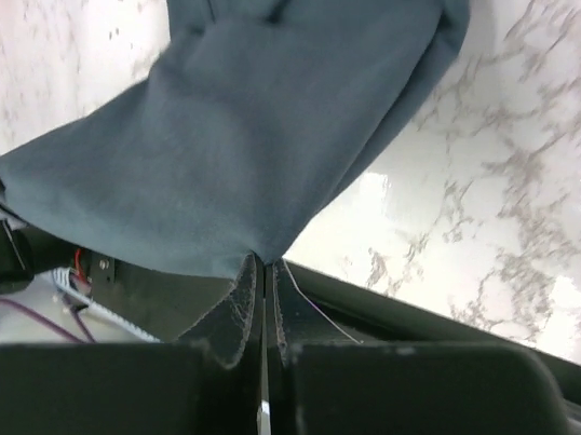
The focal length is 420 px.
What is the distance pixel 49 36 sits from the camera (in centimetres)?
49.1

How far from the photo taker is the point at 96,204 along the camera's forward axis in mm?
224

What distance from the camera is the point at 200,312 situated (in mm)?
440

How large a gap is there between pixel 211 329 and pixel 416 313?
26.9 centimetres

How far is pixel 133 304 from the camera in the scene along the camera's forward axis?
1.627 feet

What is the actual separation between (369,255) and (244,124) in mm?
147

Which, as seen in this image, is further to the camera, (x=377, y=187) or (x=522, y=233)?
(x=377, y=187)

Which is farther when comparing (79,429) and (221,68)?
(221,68)

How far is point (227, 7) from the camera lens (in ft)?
1.08

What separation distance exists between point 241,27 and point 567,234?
0.26 meters

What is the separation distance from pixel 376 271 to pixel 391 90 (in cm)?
14.6

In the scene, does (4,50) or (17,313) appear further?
(17,313)

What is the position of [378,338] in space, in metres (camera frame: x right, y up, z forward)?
(0.071, -0.097, 0.345)

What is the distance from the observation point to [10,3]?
0.52m

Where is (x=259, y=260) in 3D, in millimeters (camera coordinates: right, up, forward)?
(-10, -14, 137)

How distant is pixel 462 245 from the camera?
11.60 inches

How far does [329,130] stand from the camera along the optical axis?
0.783 ft

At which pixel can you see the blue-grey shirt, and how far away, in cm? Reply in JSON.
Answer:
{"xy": [327, 11], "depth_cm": 29.1}
